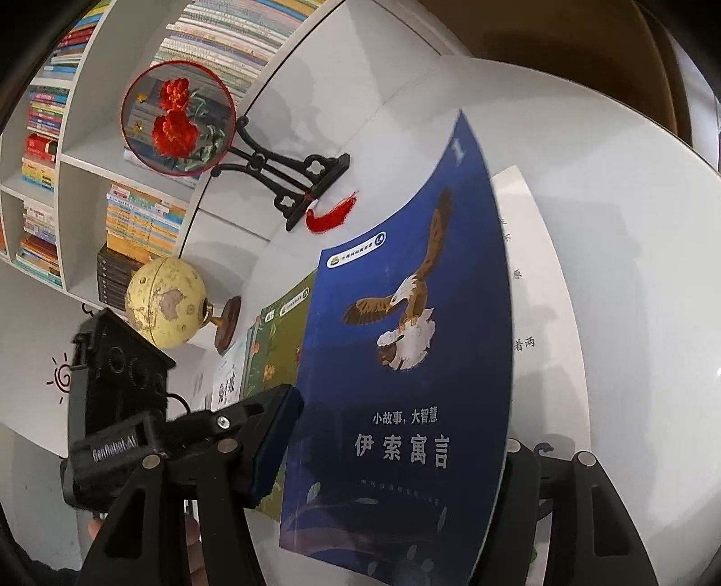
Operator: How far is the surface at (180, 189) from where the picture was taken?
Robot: Somewhere near 421 mm.
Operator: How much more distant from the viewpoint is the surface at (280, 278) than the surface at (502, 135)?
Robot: Something like 242 mm.
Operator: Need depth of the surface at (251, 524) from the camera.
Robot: I'd estimate 225 mm.
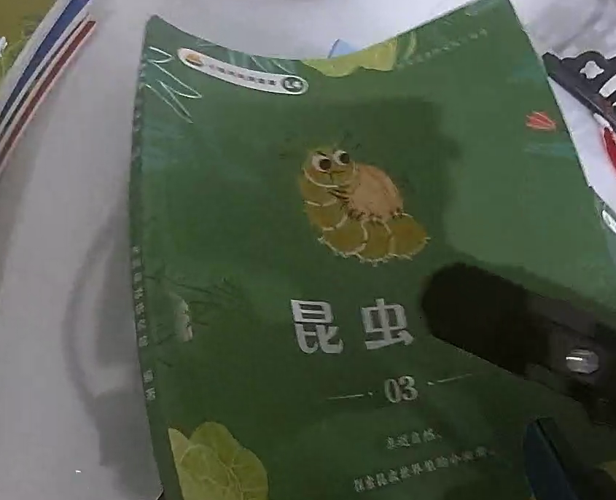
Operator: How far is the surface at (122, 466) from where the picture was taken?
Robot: Somewhere near 117 mm.
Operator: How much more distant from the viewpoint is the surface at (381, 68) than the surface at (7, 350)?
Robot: Something like 60 mm.
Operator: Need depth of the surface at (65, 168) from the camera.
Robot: I'd estimate 153 mm.
